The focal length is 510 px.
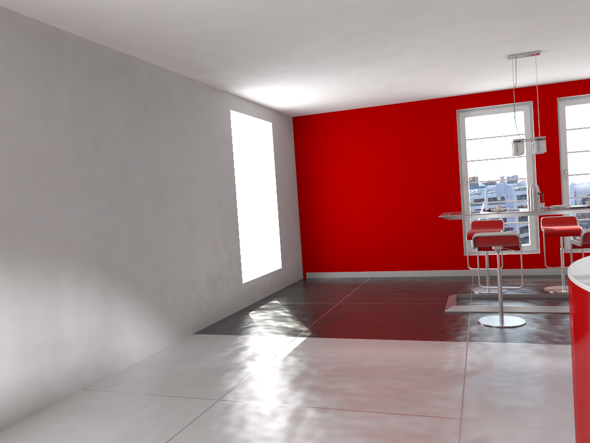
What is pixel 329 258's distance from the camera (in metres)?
8.12

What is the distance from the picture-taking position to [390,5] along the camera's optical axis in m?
3.65

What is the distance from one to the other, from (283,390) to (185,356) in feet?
4.16

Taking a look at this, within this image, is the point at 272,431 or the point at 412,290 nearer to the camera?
the point at 272,431

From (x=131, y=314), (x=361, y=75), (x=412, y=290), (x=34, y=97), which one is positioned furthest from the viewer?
(x=412, y=290)

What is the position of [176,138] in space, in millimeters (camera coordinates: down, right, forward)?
(-814, -1164, 4997)

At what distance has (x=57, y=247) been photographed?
139 inches

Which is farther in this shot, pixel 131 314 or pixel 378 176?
pixel 378 176

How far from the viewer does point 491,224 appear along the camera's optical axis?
20.9ft

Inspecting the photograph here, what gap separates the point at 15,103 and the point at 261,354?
2594 millimetres

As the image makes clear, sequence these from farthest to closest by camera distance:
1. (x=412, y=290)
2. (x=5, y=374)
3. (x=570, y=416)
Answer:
(x=412, y=290), (x=5, y=374), (x=570, y=416)

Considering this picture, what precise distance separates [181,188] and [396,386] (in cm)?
284

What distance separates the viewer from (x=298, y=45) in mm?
4439

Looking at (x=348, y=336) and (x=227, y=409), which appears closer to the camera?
(x=227, y=409)

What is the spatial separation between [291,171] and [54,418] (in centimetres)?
544

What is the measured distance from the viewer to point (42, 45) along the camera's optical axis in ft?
11.5

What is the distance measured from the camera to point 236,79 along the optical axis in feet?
18.0

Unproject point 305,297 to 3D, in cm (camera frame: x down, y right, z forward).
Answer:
(99, 14, 660)

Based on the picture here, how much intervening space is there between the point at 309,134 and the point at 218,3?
4763 mm

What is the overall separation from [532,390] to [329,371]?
4.41ft

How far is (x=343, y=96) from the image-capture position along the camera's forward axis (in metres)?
6.82

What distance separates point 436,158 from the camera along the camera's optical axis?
294 inches

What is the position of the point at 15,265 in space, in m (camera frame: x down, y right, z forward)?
(0.28, -1.76, 3.22)
